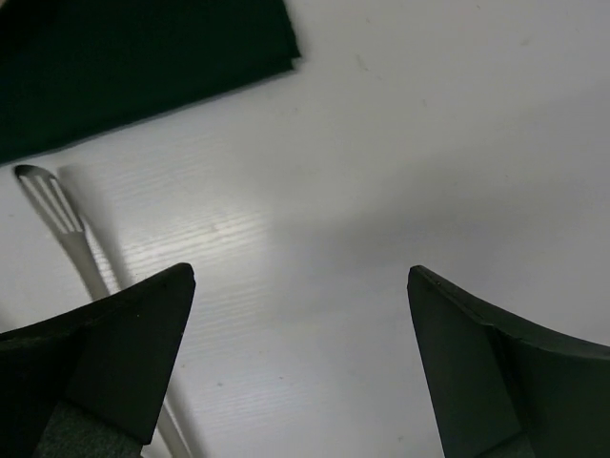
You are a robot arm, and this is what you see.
Estimate how far from the lens the spot at [168, 168] is. A rough figure will do. 273 mm.
Find the real distance, not the image one, between the spot at [185, 254] and the spot at [260, 64]. A rough figure will do. Straight line: 145 mm.
How far is the spot at [519, 196] from me, looking through this camera? A rough figure will do. Looks like 271 mm.
Measure the straight-line distance from the spot at [75, 390] to the spot at [519, 196]. A rough figure will do. Roughly 284 mm in a straight line.
Checking: how far is the spot at [75, 390] from my camera right now? A rough figure will do. Somewhere near 78 mm.
